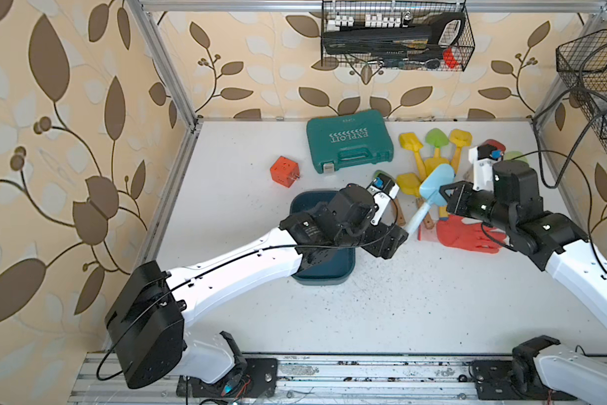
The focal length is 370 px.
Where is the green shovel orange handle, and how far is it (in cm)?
(435, 137), 117.2 cm
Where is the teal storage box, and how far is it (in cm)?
(338, 269), 83.7 cm
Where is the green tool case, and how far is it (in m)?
(354, 138), 1.114 m
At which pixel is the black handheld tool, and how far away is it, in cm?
(441, 29), 86.9 cm
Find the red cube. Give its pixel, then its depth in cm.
(284, 171), 103.5 cm
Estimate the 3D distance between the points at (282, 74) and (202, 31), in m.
0.25
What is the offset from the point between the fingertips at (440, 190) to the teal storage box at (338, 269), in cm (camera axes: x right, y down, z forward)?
-22.3, 18.4, 4.1
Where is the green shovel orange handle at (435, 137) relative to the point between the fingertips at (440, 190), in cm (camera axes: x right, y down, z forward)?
8.3, -13.4, 37.6
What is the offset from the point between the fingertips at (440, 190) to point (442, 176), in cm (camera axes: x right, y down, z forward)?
0.1, -3.2, -0.8
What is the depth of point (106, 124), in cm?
84.4
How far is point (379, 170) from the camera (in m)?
1.10
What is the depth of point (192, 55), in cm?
107.2
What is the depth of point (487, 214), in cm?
66.3
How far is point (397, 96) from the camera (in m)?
1.20
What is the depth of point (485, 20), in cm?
98.7
